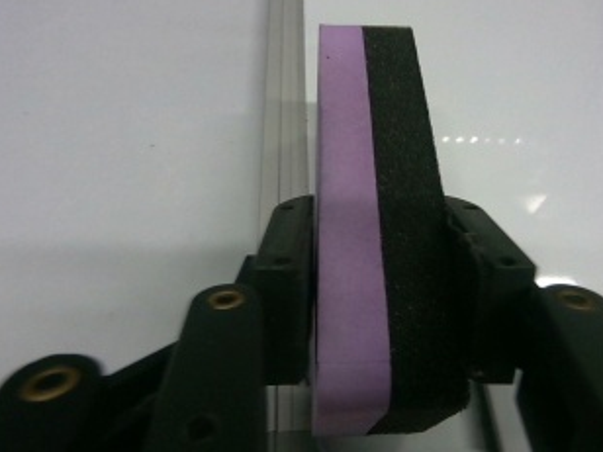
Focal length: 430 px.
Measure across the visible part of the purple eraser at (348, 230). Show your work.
True span ≈ 1.2 cm
Endpoints: (318, 230), (378, 230)
Apparent span = 378 - 318 = 60 px
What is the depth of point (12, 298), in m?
0.14
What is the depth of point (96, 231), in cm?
15.1
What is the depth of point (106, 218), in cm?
15.4
